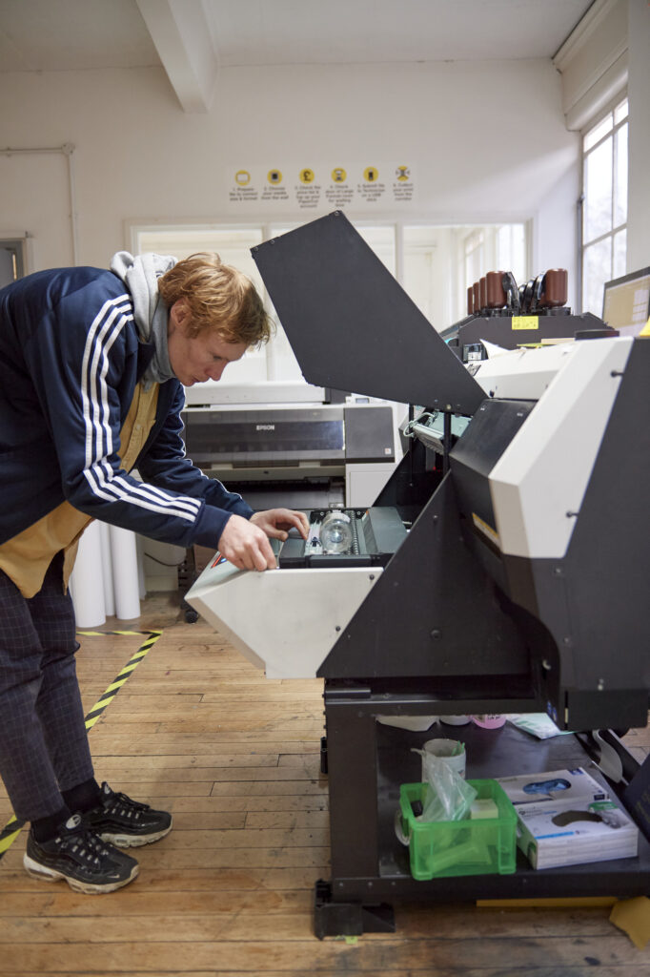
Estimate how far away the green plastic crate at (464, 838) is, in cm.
136.8
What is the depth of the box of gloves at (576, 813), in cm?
142.9
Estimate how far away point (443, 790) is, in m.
1.435
